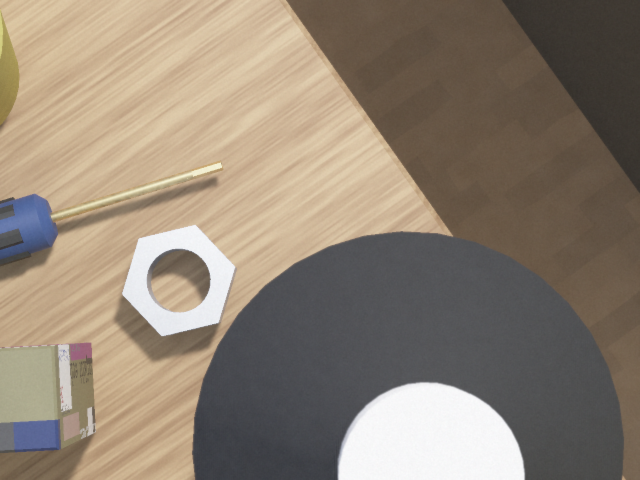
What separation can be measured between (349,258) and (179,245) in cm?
22.9

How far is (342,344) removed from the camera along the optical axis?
0.35 metres

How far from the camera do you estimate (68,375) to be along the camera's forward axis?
1.818 ft

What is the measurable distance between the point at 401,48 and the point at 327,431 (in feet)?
3.50

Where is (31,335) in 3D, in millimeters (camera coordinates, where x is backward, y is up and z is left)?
(-615, -31, 95)

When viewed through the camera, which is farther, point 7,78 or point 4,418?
point 7,78

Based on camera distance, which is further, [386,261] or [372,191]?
[372,191]

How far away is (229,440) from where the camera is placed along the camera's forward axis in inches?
14.45

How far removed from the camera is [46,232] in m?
0.60

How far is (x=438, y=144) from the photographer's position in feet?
4.53

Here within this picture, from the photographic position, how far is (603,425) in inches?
14.67

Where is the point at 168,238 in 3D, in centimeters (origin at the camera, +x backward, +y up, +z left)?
(-60.0, 0.0, 4.8)

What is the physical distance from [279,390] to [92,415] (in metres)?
0.26

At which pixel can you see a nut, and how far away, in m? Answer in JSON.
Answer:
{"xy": [146, 266], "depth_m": 0.599}

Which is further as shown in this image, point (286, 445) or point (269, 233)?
point (269, 233)

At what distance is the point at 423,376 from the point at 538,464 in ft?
0.10

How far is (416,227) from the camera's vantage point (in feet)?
2.02

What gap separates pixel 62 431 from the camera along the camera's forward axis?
53.5cm
